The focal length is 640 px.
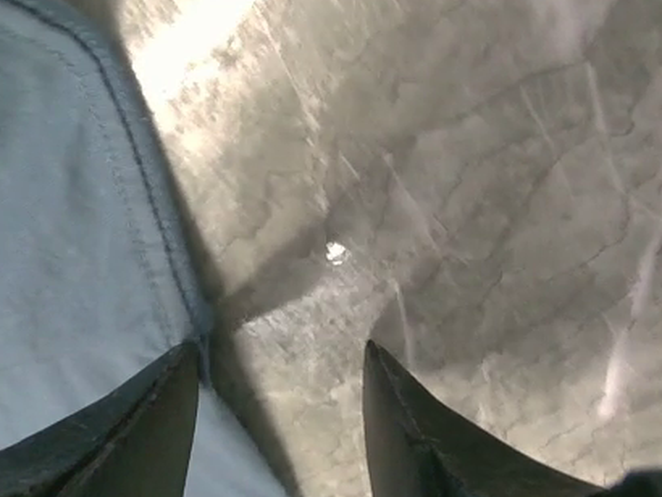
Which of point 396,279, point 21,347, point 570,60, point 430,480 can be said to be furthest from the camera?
point 21,347

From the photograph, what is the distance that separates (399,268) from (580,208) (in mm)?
37

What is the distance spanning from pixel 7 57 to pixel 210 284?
65mm

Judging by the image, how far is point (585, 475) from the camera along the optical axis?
154 mm

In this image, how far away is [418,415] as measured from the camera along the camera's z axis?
0.323 ft

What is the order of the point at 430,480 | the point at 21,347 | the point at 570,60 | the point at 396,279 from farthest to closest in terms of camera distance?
the point at 21,347, the point at 396,279, the point at 570,60, the point at 430,480

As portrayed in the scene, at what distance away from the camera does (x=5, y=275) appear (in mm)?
163

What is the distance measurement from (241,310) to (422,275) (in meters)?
0.045

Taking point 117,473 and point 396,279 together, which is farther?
point 396,279

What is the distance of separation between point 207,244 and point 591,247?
0.265 feet

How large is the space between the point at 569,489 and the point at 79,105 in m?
0.117

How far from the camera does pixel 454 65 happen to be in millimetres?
114

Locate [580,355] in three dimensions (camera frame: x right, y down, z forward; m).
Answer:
(0.053, 0.023, 0.137)

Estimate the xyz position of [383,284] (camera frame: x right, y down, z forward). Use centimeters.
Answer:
(1.1, 0.8, 13.9)

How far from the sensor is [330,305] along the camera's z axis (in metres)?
0.145

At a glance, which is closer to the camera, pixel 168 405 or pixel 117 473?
pixel 117 473

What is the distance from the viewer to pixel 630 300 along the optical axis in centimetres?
12.8

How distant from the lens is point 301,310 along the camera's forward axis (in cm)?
14.7

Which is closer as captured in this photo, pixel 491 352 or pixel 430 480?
pixel 430 480

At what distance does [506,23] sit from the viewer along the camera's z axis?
0.109m

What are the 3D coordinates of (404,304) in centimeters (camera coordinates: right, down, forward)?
(1.6, 1.2, 14.0)

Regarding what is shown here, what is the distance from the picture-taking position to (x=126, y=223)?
14.6 centimetres

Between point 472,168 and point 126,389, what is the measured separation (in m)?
0.076
